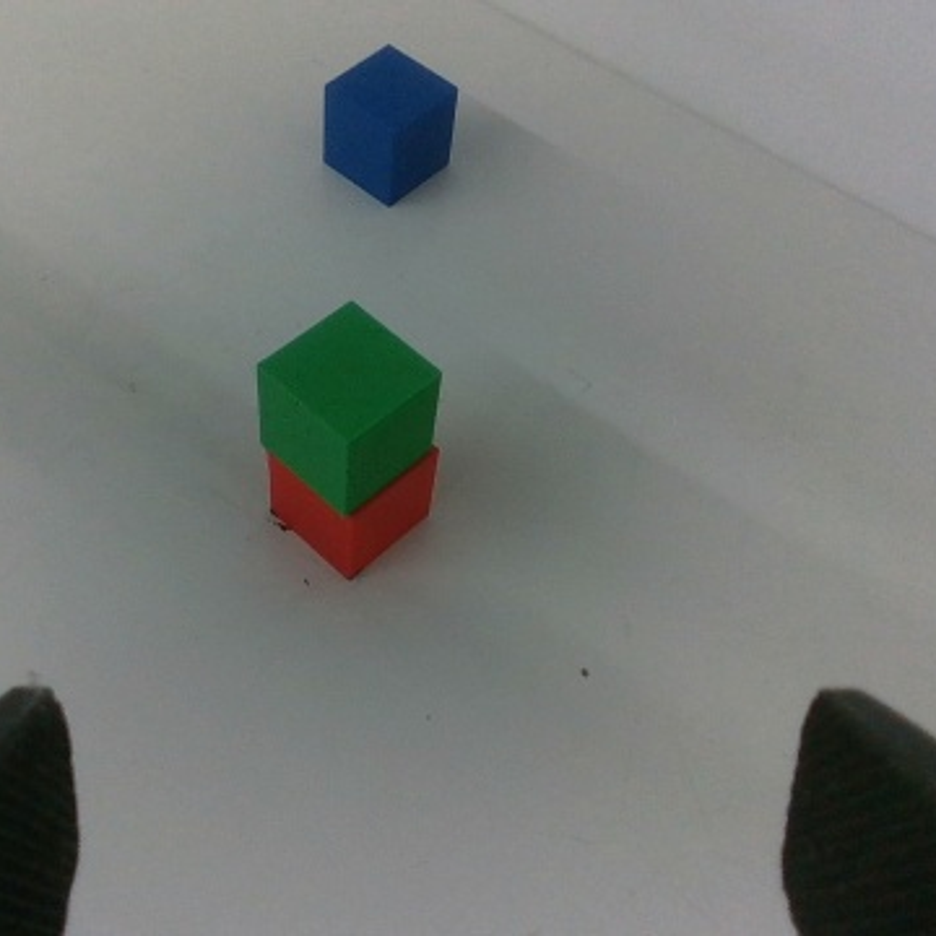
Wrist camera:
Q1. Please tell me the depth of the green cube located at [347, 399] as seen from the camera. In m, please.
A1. Depth: 0.427 meters.

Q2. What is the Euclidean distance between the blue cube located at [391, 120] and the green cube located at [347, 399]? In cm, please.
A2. ~21.0 centimeters

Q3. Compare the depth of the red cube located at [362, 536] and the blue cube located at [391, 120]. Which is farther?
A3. the blue cube

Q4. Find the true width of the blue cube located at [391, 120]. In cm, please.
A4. I'd put it at 7.7 centimeters.

